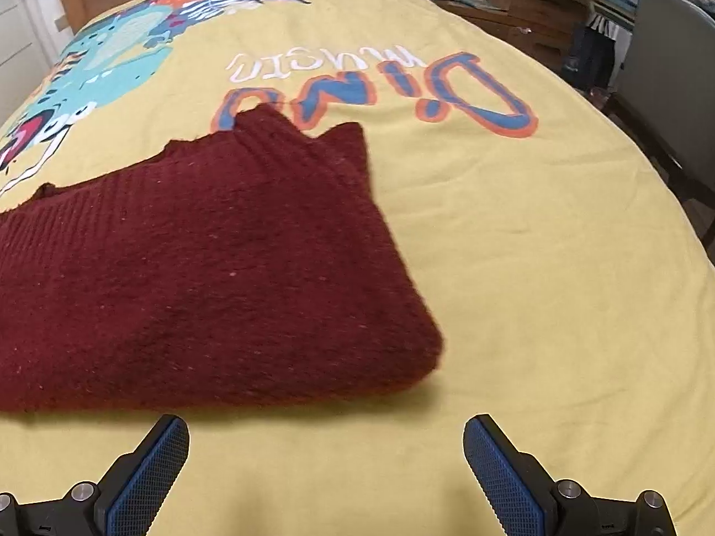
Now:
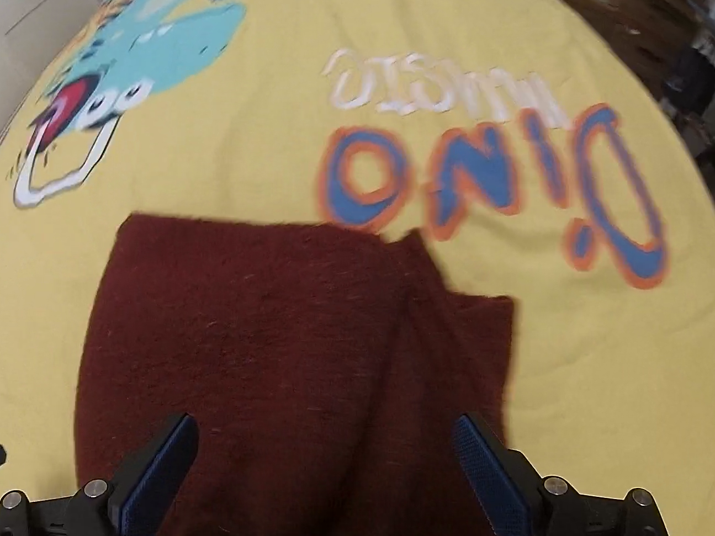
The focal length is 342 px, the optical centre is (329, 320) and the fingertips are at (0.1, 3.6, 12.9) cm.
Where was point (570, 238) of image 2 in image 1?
[419, 107]
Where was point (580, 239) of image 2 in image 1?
[429, 107]
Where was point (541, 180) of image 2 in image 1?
[395, 87]
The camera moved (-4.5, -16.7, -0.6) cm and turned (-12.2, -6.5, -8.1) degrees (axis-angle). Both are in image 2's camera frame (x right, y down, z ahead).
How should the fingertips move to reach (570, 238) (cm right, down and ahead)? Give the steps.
In image 1: (419, 107)
Lens distortion: too large to triangulate
Estimated depth: about 21.4 cm
Right of the camera: about 19.0 cm
Down from the camera: about -6.5 cm
From the fingertips = (right, down, depth) - fingertips = (19.0, -6.5, 21.4) - (0.1, 3.6, 12.9) = (18.9, -10.1, 8.5) cm
Would closing now pinch that exact spot? no
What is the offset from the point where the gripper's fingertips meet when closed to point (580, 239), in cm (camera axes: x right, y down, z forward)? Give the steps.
In image 1: (429, 107)
Lens distortion: too large to triangulate
Estimated depth: about 21.1 cm
Right of the camera: about 19.9 cm
Down from the camera: about -6.4 cm
From the fingertips = (right, down, depth) - fingertips = (19.9, -6.4, 21.1) - (0.1, 3.6, 12.9) = (19.8, -10.0, 8.2) cm
Would closing now pinch that exact spot? no
